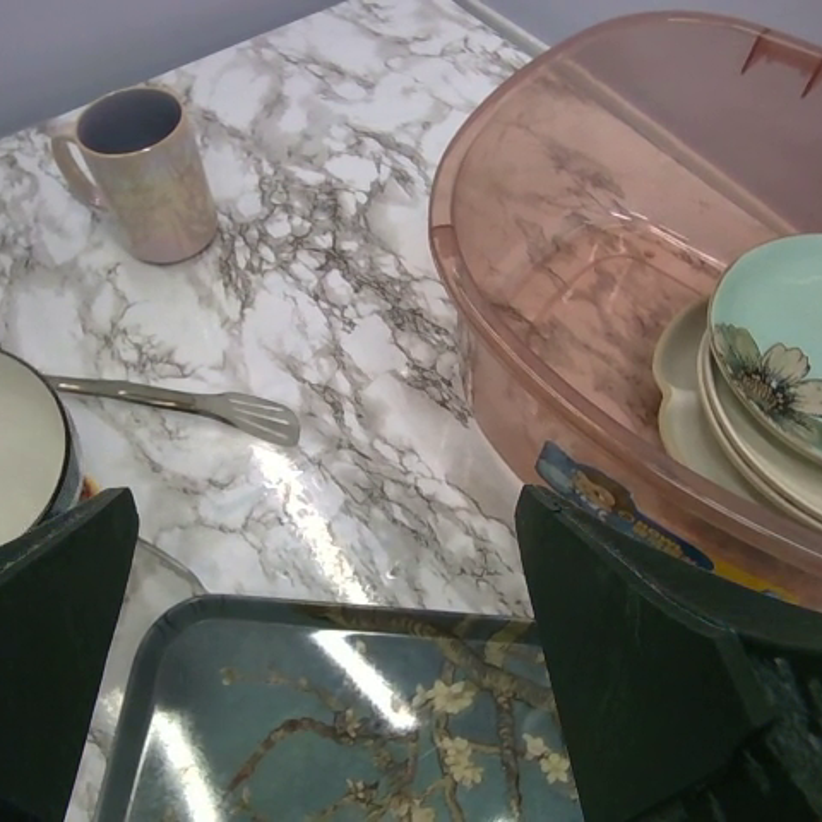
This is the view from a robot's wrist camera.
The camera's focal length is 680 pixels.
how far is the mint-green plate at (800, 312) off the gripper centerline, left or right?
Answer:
0.299 metres to the right.
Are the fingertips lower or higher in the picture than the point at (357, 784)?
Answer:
Higher.
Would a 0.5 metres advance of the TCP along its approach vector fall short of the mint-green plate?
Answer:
Nope.
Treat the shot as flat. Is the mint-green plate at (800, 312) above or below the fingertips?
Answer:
Above.
